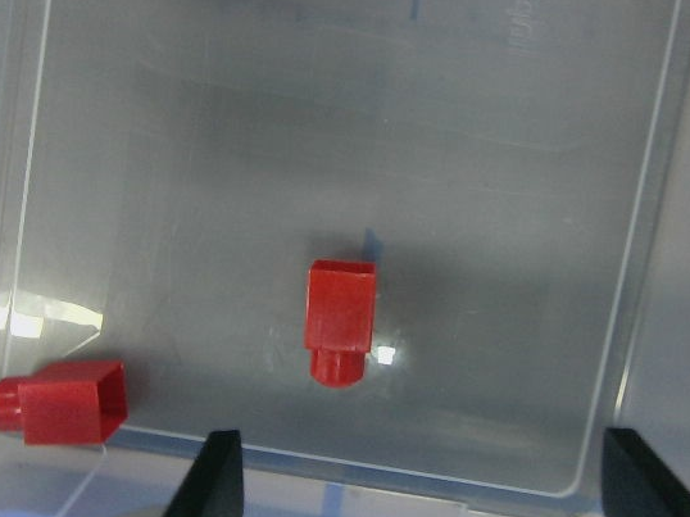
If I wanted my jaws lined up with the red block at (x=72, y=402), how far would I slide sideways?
left: 6.1in
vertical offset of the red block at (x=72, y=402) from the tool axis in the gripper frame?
down: 1.4in
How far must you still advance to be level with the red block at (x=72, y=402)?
4.3in
